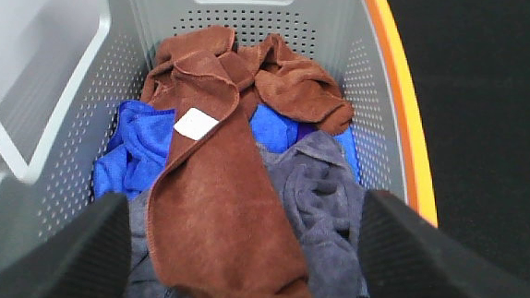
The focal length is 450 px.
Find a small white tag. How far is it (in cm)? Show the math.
Pixel: (196, 125)
Endpoints: (184, 136), (205, 114)
Span in pixels = √((205 − 184)² + (136 − 114)²) = 30 px
Physical span ≈ 2.8 cm
Depth = focal length × physical span ÷ span in pixels = 450 × 2.8 ÷ 30 = 42.0 cm
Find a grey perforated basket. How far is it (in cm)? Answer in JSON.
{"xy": [133, 4], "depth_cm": 49.1}
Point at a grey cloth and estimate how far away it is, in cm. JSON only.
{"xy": [324, 199], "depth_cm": 39.2}
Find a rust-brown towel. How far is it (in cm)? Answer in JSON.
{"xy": [222, 179], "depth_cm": 37.2}
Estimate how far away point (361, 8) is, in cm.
44.5
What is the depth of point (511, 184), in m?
0.478
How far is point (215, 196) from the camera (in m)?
0.358
